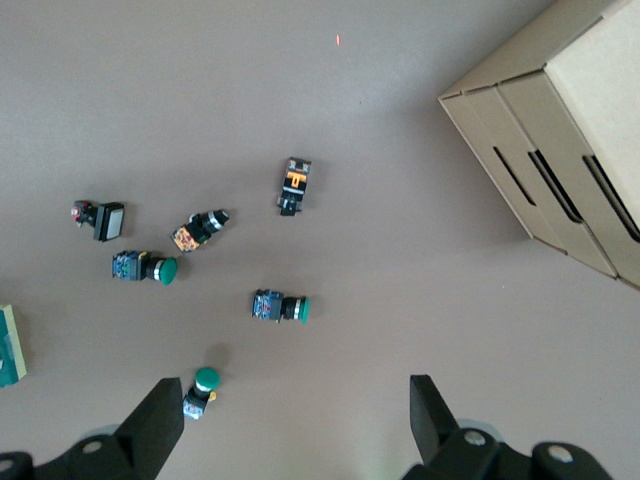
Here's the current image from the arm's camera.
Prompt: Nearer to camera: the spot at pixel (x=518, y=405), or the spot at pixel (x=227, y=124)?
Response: spot at pixel (x=227, y=124)

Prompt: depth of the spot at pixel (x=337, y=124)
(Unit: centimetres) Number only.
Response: 50.9

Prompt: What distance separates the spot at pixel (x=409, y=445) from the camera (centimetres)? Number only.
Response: 65.0

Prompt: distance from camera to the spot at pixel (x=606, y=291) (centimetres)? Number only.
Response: 57.6

